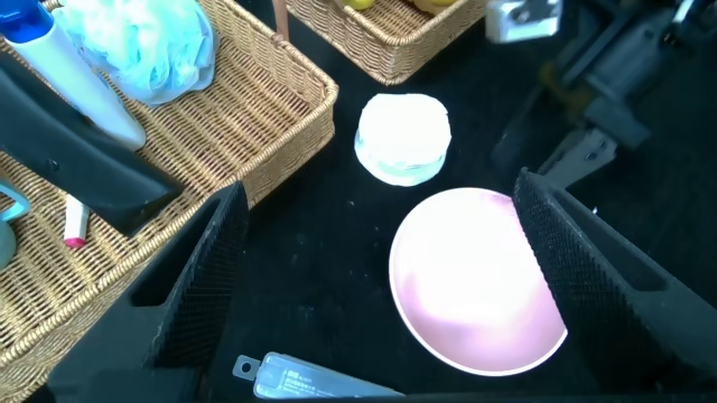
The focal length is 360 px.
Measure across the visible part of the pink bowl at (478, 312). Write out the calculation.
Real size: about 14.4 cm
Edges: (430, 198), (505, 374)
Size in pixels = sqrt((505 - 430)^2 + (374 - 198)^2) = 191 px
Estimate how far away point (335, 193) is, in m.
0.38
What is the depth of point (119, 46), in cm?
29.7
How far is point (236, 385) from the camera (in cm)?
29.7
